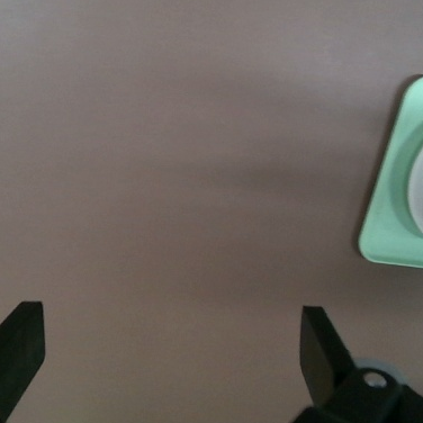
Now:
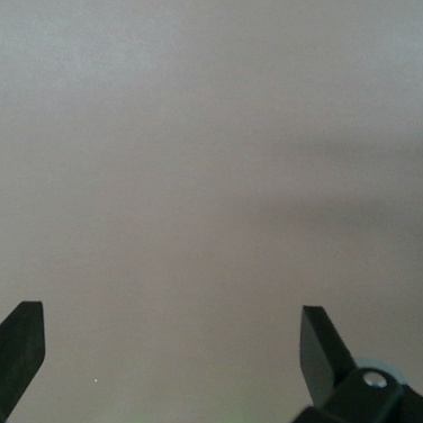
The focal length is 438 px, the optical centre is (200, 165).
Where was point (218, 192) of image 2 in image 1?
[63, 234]
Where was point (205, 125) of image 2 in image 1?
[51, 160]
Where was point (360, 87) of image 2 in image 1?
[228, 135]
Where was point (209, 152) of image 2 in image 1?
[55, 190]
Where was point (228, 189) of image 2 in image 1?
[75, 231]
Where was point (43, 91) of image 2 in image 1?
out of view
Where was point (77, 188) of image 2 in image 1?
out of view
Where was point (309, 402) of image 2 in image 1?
on the gripper
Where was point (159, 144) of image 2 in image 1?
out of view
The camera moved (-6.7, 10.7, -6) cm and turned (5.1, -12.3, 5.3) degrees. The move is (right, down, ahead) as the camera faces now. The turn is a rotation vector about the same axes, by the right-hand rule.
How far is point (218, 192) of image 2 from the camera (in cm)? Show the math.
In image 1: (63, 234)
Lens distortion: small
Without the rotation = (63, 234) rotated by (-5.1, 12.3, -5.3) degrees = (168, 279)
Parallax in y = 279 - 192 = 87 px
Pixels from centre = 279 - 165 = 114 px
Depth = (focal length × move down - pixels from centre × move ahead) / parallax = (438 × 10.7 - 114 × (-6)) / 87 = (4686.6 - (-684)) / 87 = 5370.6 / 87 = 61.7 cm
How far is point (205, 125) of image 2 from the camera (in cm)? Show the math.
In image 1: (51, 160)
Lens distortion: small
Without the rotation = (51, 160) rotated by (-5.1, 12.3, -5.3) degrees = (152, 207)
Parallax in y = 207 - 125 = 82 px
Pixels from centre = 207 - 165 = 42 px
Depth = (focal length × move down - pixels from centre × move ahead) / parallax = (438 × 10.7 - 42 × (-6)) / 82 = (4686.6 - (-252)) / 82 = 4938.6 / 82 = 60.2 cm
